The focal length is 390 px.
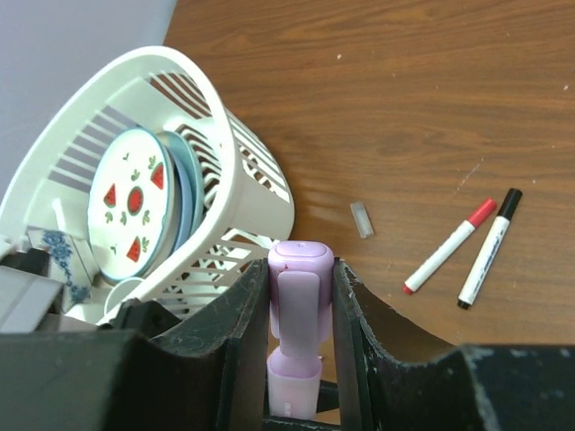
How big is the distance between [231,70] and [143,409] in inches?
25.11

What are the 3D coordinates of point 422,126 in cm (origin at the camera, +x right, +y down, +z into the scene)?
(15.0, -10.0, 42.8)

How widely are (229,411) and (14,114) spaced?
690mm

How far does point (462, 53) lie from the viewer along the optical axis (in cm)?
42.5

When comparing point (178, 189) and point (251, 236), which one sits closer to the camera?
point (251, 236)

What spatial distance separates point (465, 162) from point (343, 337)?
35.3cm

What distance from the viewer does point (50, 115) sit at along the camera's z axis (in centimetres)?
63.6

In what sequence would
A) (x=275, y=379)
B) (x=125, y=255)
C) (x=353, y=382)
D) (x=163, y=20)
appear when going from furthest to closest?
(x=163, y=20)
(x=125, y=255)
(x=275, y=379)
(x=353, y=382)

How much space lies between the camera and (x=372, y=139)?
45.6 centimetres

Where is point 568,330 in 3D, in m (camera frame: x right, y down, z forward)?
(0.236, 0.097, 0.311)

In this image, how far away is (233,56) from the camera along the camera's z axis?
62.8cm

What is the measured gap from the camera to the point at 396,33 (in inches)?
18.81

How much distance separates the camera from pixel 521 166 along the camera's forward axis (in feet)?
1.19

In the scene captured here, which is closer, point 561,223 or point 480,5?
point 561,223

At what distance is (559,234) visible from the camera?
332mm

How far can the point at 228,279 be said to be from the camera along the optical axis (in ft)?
1.50

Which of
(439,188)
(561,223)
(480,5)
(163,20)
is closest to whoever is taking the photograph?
(561,223)

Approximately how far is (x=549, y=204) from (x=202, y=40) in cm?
59.2

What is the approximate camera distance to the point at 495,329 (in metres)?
0.34

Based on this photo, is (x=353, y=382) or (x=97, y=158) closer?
(x=353, y=382)

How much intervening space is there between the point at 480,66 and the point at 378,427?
443 mm

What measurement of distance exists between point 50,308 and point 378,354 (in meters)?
0.12

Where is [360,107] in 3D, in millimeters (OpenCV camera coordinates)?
(90, -133, 477)
